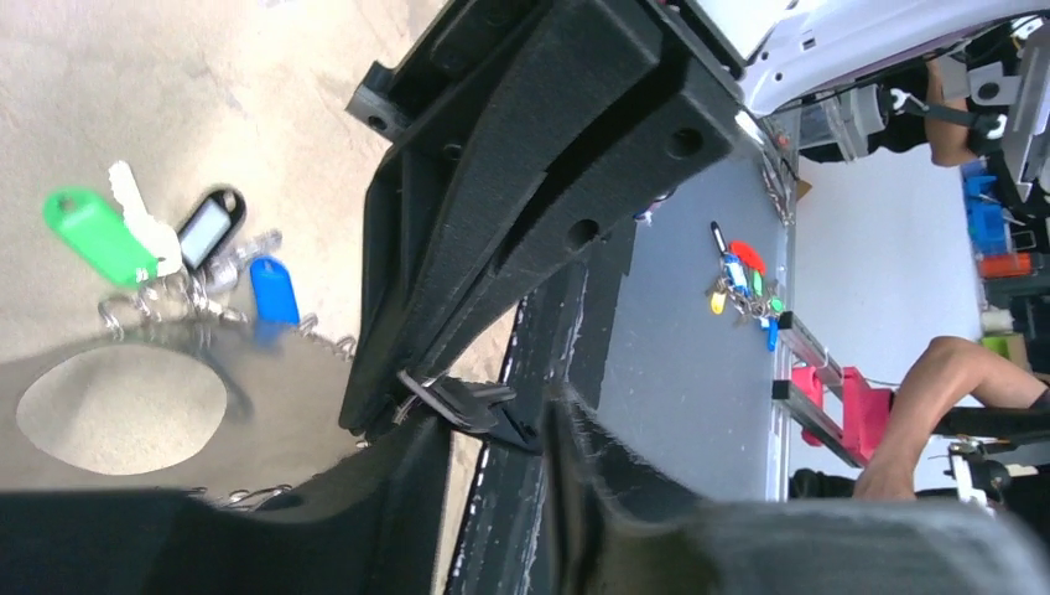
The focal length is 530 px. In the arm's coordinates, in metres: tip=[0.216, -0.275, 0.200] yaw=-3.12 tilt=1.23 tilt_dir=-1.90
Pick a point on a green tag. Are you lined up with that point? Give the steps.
Green tag: pixel (82, 217)
Where the gripper would land if lowered straight down: (264, 409)
Gap right in the picture ≈ -0.087 m
Gap up in the picture ≈ 0.079 m
Picture right, in the arm's axes = (cos(yaw), sin(yaw)) = (cos(-3.12), sin(-3.12)) = (-1.000, -0.022)
Picture up, in the arm's axes = (-sin(yaw), cos(yaw)) = (0.022, -1.000)
Move = gap right × picture right + gap up × picture up = -0.087 × (-1.000, -0.022) + 0.079 × (0.022, -1.000) = (0.089, -0.077) m
New position = tip + move = (0.216, -0.275) + (0.089, -0.077) = (0.305, -0.352) m
Length of the move = √(0.089² + (-0.077)²) = 0.118 m
Lined up (within 0.02 m)? 0.118 ≥ 0.02, so no
